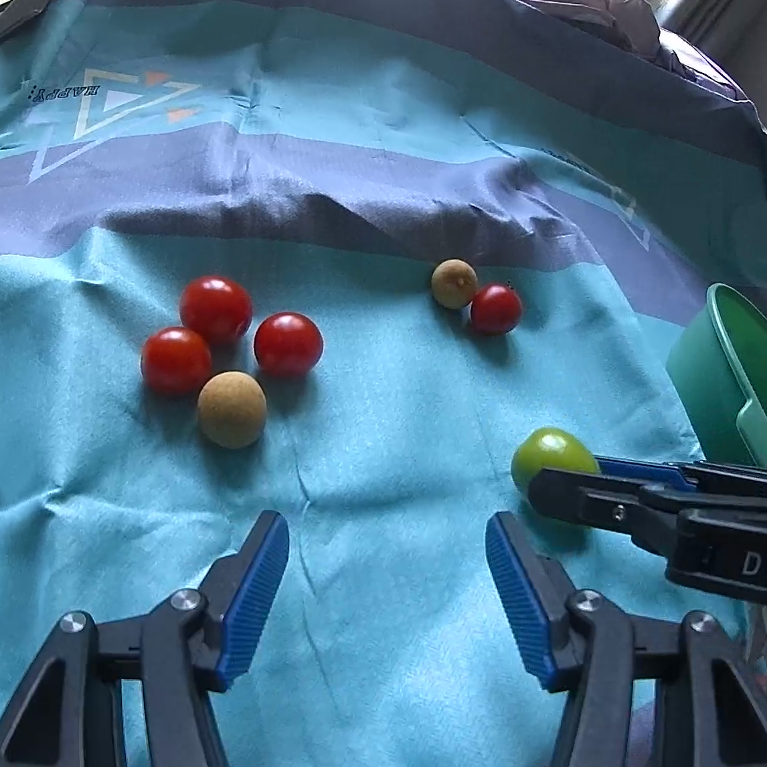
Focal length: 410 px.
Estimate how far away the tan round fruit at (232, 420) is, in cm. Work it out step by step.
Physical size ≈ 2.7 cm
Edge pixels: (232, 371), (232, 448)
Apparent size = 448 − 371 = 77 px
Distance = focal length × physical size / apparent size = 410 × 2.7 / 77 = 14.4 cm
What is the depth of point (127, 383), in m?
0.131
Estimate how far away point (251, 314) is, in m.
0.160
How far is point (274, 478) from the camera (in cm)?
14.6
